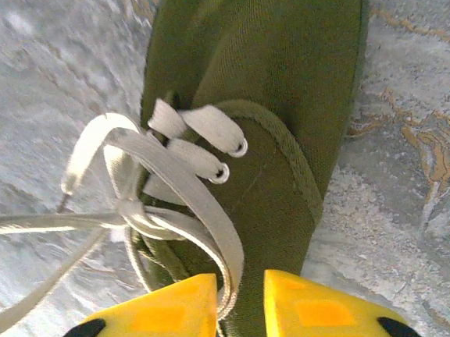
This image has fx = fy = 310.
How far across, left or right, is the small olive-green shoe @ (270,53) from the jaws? Right 0.4 in
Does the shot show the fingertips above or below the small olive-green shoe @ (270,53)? Below
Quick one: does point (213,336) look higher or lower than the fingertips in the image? Lower
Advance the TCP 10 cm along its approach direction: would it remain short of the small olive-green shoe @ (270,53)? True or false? False
